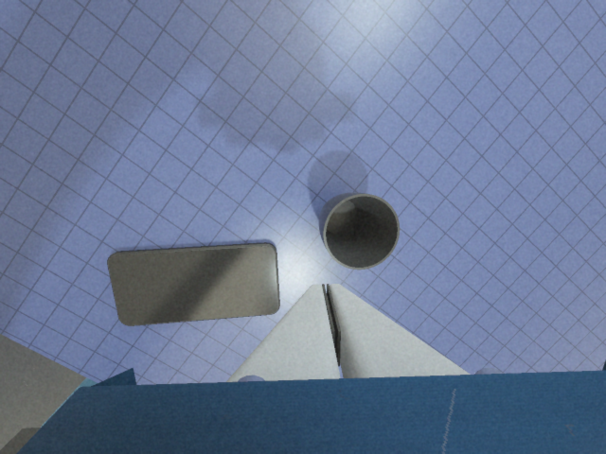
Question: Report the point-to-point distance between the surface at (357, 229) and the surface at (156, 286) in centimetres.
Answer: Around 19 centimetres.

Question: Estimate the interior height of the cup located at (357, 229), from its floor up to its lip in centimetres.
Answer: Around 6 centimetres.

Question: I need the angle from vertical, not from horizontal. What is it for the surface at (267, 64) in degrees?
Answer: Around 90°.

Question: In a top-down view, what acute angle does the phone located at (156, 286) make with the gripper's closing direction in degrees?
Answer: Around 1°.

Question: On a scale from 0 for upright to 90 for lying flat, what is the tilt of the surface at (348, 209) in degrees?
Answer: Around 89°.

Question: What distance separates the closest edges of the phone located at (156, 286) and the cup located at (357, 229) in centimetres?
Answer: Around 5 centimetres.

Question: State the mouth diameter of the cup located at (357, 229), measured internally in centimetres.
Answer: Around 5 centimetres.

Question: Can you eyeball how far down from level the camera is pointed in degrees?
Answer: Around 77°.

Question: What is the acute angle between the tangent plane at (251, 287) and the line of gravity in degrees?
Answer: Around 90°.

